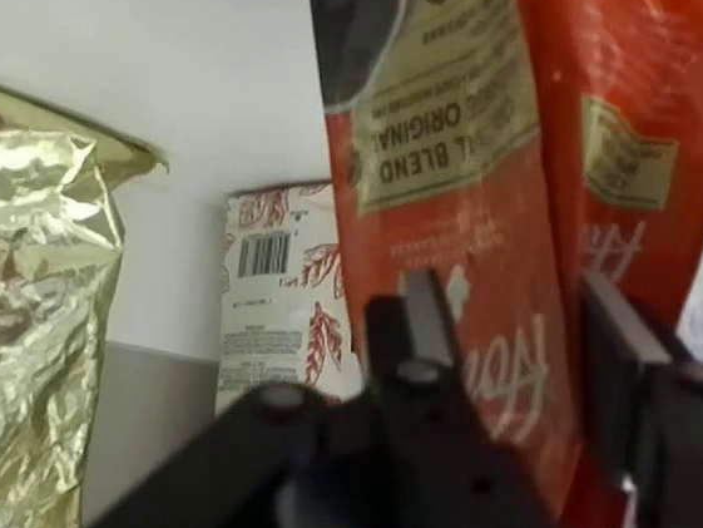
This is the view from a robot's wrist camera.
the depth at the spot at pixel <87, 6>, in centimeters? Roughly 33.0 centimeters.
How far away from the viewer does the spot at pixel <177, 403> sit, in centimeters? It's roughly 54.9 centimeters from the lens.
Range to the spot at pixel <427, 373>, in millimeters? It's 129 millimeters away.
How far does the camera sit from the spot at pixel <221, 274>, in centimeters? It's 55.9 centimeters away.
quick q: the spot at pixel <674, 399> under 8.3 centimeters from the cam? nope
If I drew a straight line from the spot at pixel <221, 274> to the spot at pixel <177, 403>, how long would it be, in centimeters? Roughly 8.1 centimeters.
